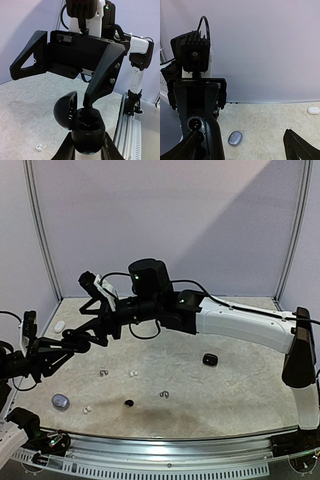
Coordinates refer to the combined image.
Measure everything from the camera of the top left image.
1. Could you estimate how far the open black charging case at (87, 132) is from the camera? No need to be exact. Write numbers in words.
Six centimetres
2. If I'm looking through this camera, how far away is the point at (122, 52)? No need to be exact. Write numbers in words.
Twelve centimetres
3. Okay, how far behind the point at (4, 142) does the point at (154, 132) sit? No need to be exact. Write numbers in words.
Eighteen centimetres
